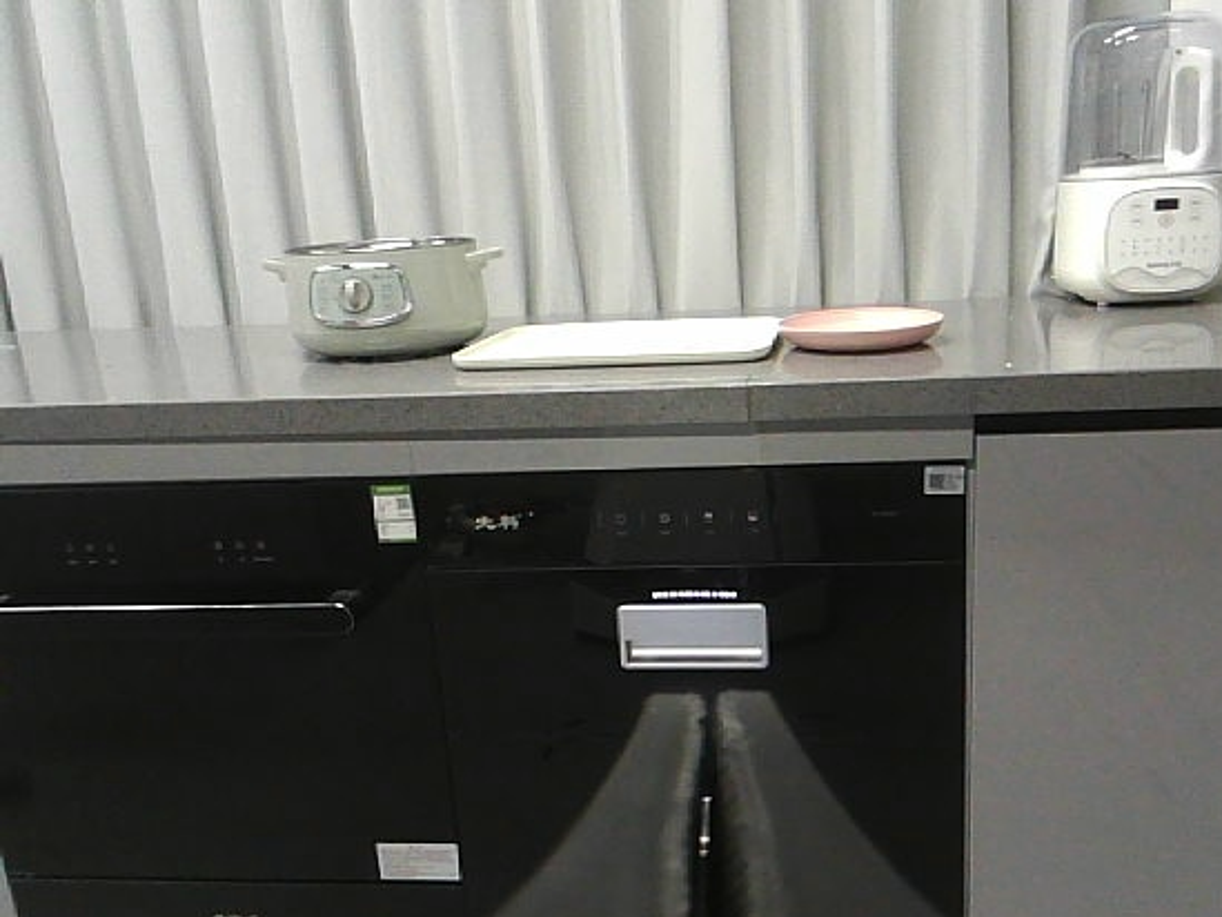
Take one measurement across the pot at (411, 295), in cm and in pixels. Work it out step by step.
Real size ≈ 23.6 cm
Endpoints: (287, 301), (483, 293)
Size in pixels = sqrt((483 - 287)^2 + (301 - 293)^2) = 196 px
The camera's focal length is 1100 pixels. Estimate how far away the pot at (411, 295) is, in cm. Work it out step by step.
Depth = focal length * real size / size in pixels = 1100 * 23.6 / 196 = 132.4 cm
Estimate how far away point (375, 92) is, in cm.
169.1
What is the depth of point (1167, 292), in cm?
145.7
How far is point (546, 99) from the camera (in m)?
1.649
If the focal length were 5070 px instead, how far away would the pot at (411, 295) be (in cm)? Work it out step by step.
Depth = focal length * real size / size in pixels = 5070 * 23.6 / 196 = 610.5 cm
